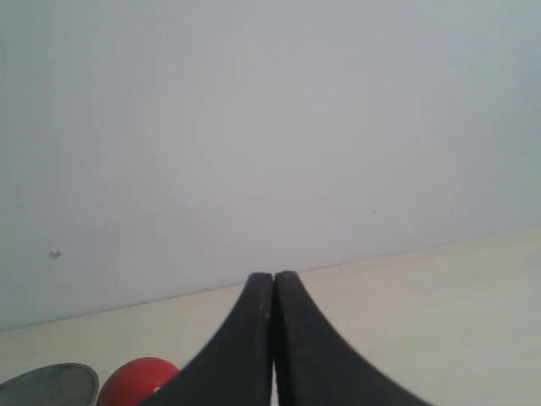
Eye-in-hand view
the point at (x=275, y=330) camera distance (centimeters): 10
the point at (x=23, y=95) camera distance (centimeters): 61
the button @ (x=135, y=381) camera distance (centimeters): 41
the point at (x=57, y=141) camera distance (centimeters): 63
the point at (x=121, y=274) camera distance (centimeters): 70
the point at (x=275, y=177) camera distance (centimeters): 64
